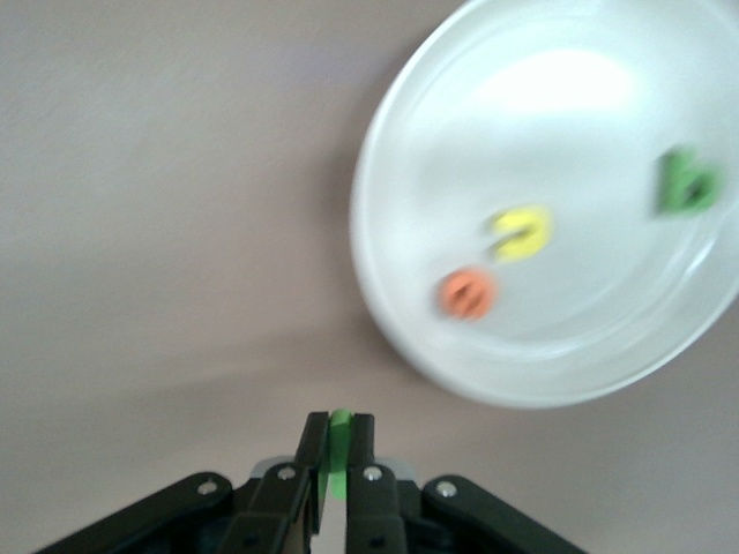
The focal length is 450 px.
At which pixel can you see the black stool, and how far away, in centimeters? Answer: There isn't a black stool in this view.
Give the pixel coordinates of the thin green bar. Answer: (341, 431)
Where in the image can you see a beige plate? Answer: (577, 115)
